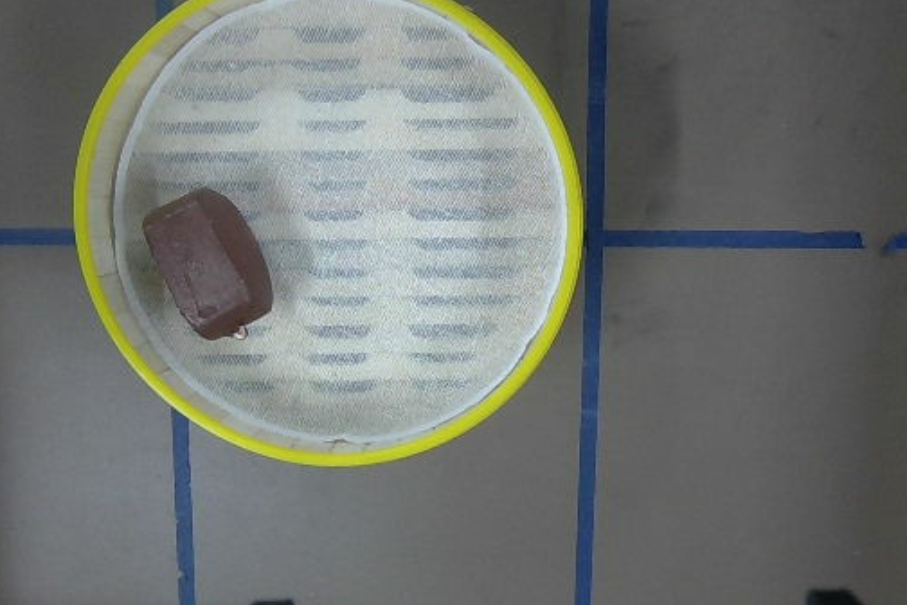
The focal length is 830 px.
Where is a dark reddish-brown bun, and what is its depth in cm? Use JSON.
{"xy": [207, 260], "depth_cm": 35.7}
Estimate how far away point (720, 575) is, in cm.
50.7
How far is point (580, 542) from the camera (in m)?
0.505
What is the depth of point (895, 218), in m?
0.474
